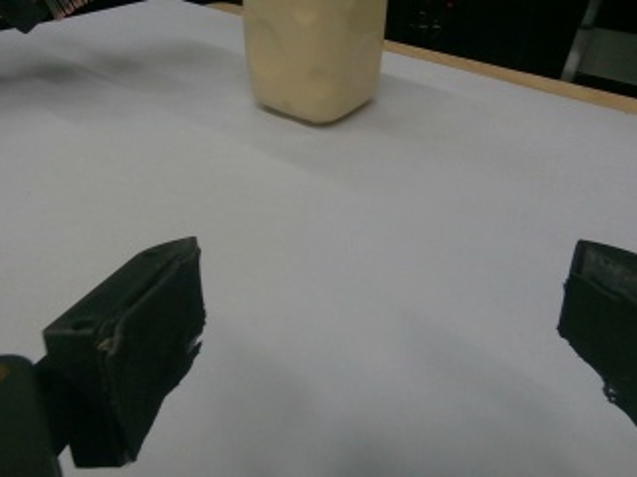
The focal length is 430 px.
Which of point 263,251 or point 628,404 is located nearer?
point 628,404

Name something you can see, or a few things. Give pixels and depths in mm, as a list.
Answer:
- cream cup (315,54): 279 mm

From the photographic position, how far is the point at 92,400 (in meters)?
0.062

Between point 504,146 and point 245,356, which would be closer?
point 245,356

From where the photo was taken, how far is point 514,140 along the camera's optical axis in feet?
0.996

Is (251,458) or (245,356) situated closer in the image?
(251,458)

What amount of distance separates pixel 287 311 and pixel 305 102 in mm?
172

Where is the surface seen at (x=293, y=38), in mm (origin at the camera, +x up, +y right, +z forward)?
(129, -16, 279)

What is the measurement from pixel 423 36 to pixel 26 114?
1649 millimetres

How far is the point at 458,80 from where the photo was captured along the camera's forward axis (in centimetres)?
39.2

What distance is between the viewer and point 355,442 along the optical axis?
145 millimetres

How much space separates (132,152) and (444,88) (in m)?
0.261

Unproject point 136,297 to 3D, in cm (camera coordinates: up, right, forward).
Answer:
(-0.9, -2.8, 6.8)

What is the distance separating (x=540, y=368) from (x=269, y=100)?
25.3 cm

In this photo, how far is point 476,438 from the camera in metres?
0.145

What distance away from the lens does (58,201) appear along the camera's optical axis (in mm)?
251

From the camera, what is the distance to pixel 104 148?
29.6 centimetres

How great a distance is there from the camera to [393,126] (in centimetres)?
32.0
